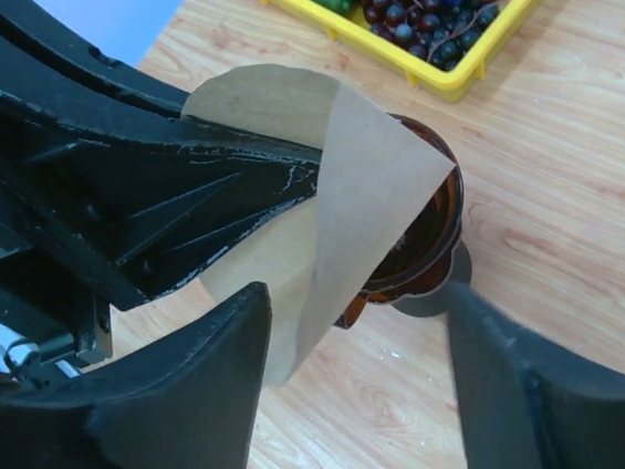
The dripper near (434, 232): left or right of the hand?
right

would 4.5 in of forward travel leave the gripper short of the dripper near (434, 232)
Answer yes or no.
no

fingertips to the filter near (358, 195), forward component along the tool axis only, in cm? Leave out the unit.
1.6

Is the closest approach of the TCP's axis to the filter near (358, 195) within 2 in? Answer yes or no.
yes

